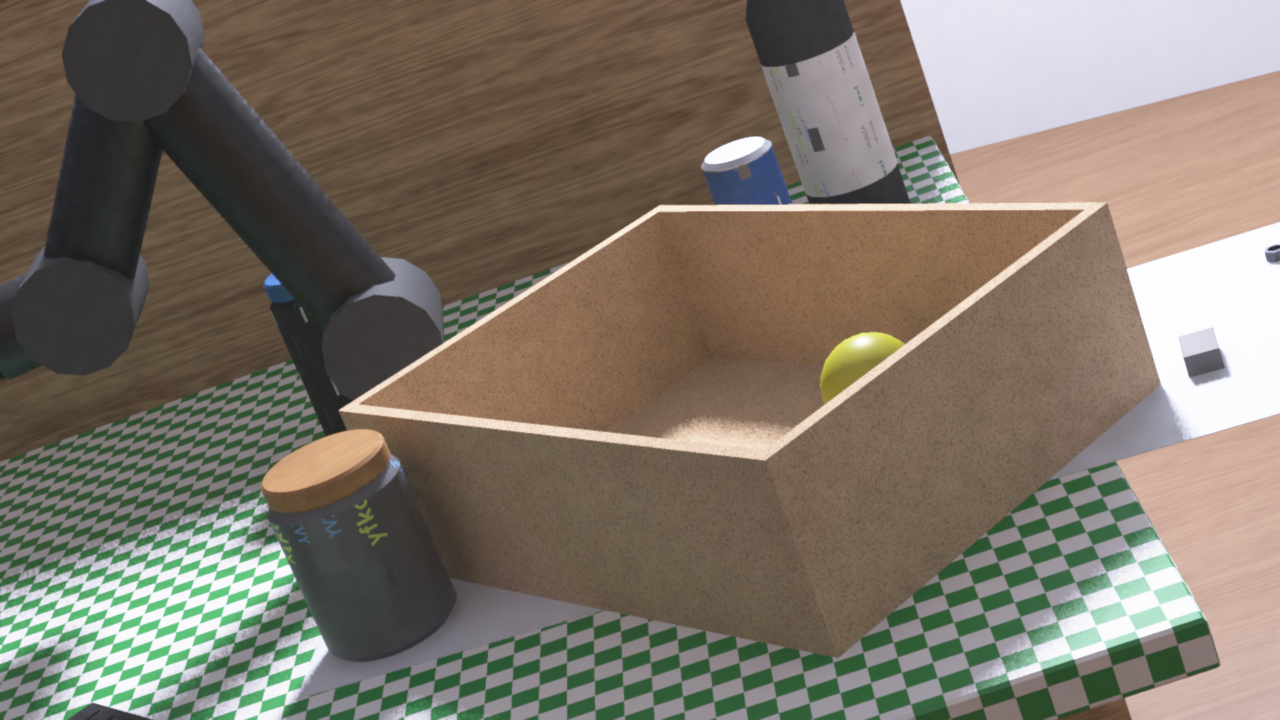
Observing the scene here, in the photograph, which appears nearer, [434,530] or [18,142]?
[434,530]

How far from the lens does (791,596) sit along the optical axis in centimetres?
122.0

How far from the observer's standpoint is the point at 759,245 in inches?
61.94

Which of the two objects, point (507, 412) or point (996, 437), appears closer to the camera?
point (996, 437)

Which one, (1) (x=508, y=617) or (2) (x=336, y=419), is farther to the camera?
(2) (x=336, y=419)

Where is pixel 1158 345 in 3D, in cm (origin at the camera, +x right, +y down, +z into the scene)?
(32.1, -0.9, 143.3)

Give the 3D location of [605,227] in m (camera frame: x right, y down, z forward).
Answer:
(-0.030, -0.115, 2.008)

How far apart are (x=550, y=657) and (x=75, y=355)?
481 millimetres

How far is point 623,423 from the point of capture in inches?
63.69

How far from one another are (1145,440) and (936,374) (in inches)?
5.86

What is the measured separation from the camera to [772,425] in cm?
152.2

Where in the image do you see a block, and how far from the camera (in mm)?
(1201, 352), 1369 mm

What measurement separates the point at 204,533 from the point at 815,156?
21.43 inches

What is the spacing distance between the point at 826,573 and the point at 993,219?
0.298m

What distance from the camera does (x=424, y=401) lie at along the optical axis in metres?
1.514

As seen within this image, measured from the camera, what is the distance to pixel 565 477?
1324 millimetres

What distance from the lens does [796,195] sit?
196.5cm

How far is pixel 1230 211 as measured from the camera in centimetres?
326.2
